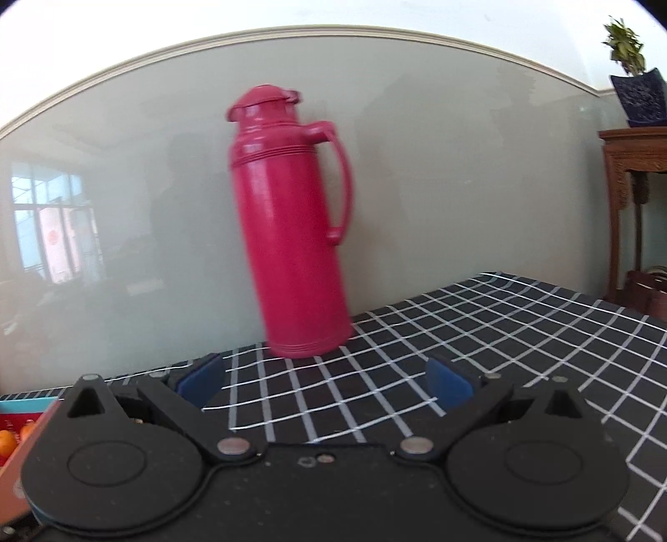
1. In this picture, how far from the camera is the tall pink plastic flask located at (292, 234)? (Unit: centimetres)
Depth: 39.5 cm.
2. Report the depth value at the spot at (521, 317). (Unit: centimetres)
38.6 cm or so.
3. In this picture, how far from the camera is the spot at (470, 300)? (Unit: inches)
Around 19.4 in.
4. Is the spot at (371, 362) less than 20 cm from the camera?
no
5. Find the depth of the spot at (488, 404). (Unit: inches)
2.7 in.
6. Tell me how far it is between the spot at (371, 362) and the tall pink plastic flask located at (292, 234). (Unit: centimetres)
Roughly 19.1 cm in a straight line.
